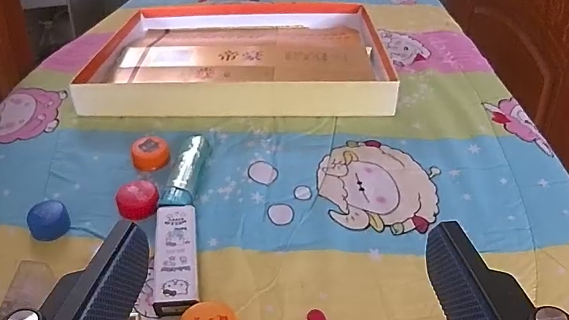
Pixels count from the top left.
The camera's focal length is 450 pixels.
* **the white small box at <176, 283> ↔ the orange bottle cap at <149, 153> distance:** 126 mm.
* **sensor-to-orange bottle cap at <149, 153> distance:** 326 mm.
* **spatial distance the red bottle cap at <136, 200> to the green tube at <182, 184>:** 35 mm.
